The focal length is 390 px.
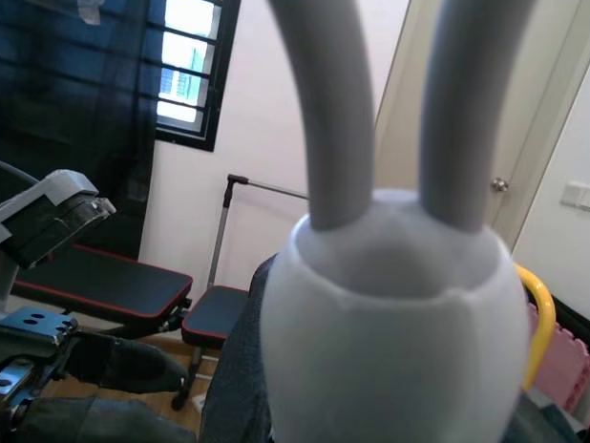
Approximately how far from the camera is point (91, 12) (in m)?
1.118

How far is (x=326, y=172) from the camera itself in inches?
2.42

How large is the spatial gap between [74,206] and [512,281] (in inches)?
8.71

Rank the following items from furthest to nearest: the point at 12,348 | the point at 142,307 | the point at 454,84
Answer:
the point at 142,307 > the point at 12,348 > the point at 454,84

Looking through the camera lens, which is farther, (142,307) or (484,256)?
(142,307)

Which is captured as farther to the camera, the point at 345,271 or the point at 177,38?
the point at 177,38

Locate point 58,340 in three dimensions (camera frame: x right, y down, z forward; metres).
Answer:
(-0.132, 0.066, 0.217)

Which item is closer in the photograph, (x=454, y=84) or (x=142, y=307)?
(x=454, y=84)

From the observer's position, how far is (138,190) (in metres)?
1.269

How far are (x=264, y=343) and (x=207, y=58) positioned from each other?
1273 millimetres

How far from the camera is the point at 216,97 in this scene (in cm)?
122.6

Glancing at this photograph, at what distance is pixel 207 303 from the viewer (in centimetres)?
104.8

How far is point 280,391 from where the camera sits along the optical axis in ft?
0.217

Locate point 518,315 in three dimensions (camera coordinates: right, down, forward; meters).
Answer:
(0.038, 0.016, 0.064)

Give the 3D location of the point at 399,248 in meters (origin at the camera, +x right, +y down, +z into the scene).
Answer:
(0.016, 0.004, 0.061)

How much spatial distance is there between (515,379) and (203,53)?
1.293 m

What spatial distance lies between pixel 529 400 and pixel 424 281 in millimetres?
33

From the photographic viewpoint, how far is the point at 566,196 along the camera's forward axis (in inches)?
51.55

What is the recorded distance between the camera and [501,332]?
0.199 feet

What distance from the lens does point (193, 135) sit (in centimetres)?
125.6

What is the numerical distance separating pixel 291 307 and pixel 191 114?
4.170 ft

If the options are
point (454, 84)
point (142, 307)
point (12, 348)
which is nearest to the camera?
point (454, 84)
